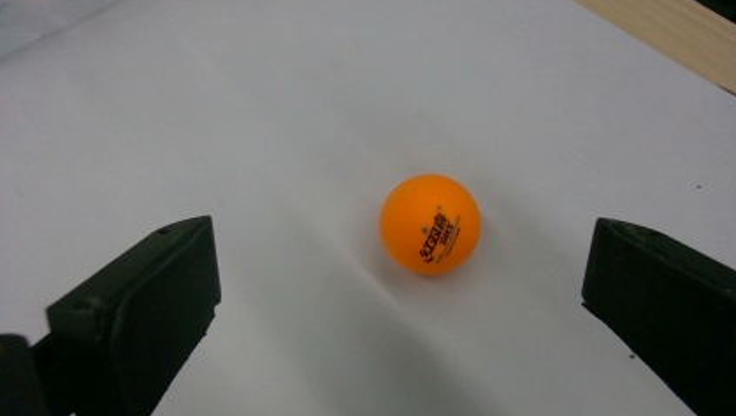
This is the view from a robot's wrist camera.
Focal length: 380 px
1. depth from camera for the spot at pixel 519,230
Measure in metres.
0.175 metres.
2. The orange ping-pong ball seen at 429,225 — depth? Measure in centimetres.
13.4 centimetres.
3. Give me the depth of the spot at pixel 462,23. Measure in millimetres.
222 millimetres.
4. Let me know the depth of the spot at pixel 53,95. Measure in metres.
0.192 metres.
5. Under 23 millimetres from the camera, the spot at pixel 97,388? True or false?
False.
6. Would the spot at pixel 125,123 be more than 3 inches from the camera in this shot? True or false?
True.
